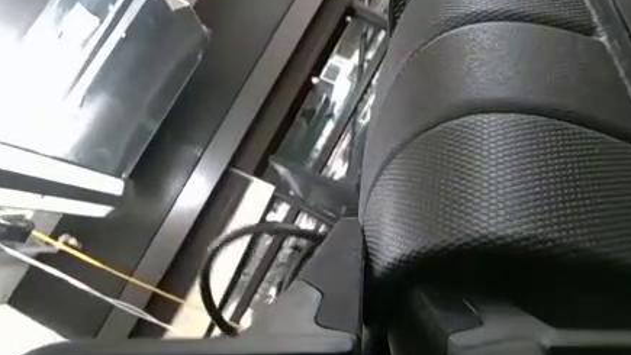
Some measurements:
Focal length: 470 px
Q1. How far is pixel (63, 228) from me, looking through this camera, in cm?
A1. approx. 327.4cm

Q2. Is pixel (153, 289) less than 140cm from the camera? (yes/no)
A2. no

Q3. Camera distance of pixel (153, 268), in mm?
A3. approx. 3237mm

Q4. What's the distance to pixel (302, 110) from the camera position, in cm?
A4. approx. 358.7cm

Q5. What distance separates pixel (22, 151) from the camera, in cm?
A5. approx. 164.6cm

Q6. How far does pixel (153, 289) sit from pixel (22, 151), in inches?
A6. approx. 69.4in

